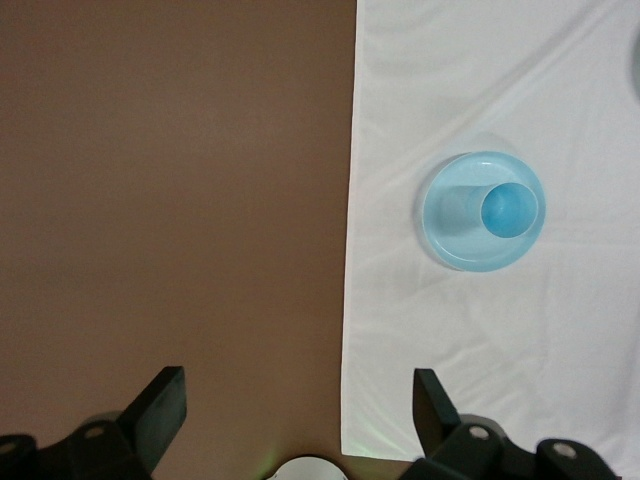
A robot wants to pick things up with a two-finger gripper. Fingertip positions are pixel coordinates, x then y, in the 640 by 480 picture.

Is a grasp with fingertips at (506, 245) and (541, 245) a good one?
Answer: No

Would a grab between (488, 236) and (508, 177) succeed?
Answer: Yes

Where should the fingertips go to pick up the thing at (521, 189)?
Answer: [[488, 236], [508, 177]]

